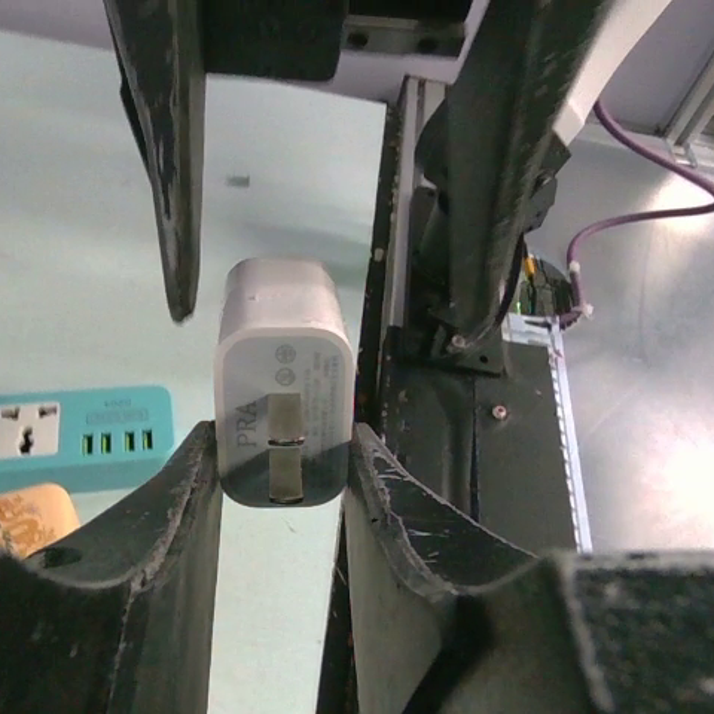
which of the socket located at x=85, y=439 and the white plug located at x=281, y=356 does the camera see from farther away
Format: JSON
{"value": "socket"}
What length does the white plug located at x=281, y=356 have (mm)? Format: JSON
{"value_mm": 51}
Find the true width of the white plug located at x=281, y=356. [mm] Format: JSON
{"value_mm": 26}
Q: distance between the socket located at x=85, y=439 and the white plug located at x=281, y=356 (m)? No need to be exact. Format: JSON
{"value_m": 0.25}
